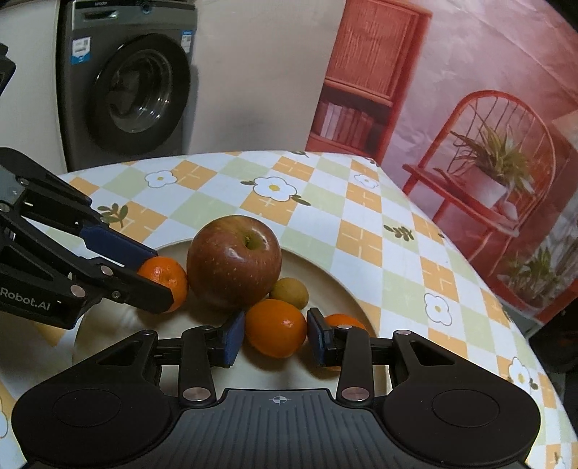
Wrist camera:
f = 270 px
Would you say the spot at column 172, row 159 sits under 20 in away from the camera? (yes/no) yes
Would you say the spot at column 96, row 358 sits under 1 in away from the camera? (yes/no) no
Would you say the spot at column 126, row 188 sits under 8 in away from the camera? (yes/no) no
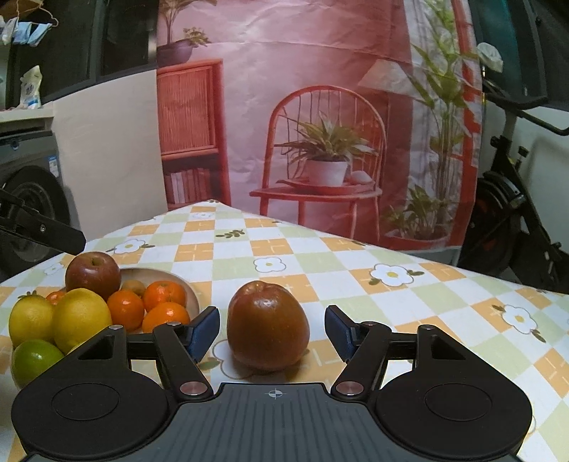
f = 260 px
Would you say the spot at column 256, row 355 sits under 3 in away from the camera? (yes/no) no
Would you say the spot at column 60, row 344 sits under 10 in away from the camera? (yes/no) yes
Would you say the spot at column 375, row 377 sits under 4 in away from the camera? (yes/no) yes
